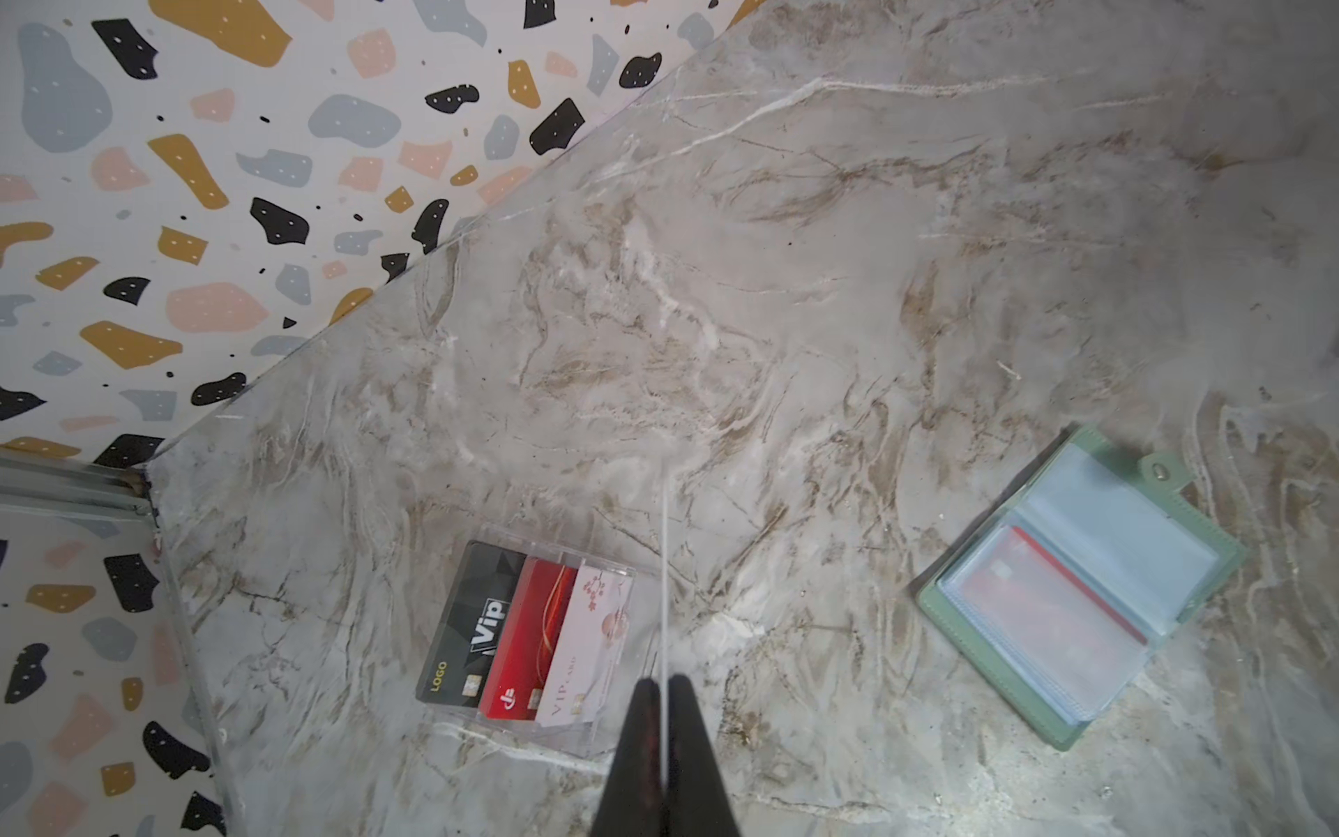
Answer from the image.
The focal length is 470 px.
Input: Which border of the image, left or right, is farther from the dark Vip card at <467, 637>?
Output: Right
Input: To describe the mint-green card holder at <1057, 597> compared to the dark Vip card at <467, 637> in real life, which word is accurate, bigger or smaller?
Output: Bigger
